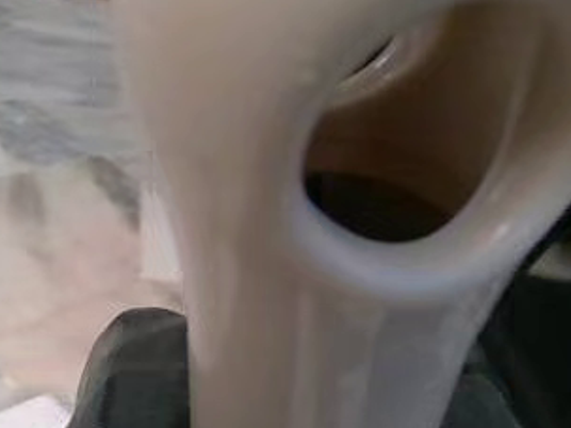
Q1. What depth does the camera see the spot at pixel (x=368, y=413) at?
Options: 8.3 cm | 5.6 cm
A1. 5.6 cm

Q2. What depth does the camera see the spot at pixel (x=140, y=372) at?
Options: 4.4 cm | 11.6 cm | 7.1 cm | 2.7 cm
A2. 7.1 cm

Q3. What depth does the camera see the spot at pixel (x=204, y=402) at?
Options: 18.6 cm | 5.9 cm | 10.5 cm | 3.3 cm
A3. 5.9 cm

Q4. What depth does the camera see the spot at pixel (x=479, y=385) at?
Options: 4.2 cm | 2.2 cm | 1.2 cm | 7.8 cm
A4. 7.8 cm

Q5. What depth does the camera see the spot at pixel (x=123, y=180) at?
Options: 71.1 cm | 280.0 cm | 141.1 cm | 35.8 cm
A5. 141.1 cm

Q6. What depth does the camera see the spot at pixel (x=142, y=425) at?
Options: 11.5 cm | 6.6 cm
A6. 6.6 cm

